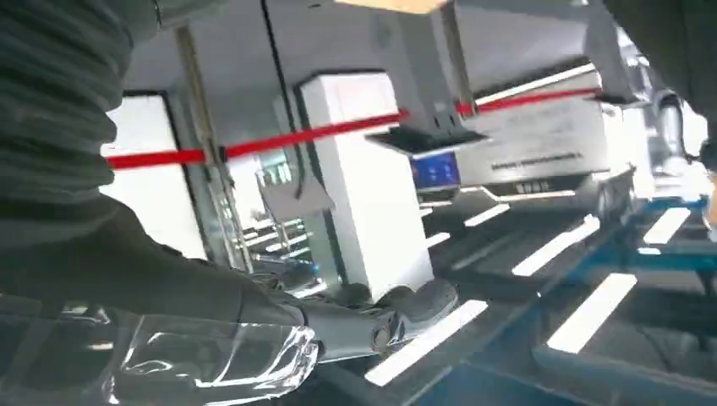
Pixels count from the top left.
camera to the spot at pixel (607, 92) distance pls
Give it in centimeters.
It's 300 centimeters away.
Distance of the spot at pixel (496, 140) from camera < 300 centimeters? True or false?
false
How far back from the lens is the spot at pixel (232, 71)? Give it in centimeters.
I'd say 302 centimeters.
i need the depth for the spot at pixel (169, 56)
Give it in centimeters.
I'd estimate 274 centimeters.
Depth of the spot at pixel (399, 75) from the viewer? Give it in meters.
The depth is 1.54 meters.
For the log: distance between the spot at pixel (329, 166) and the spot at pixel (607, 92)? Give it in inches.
About 102 inches.
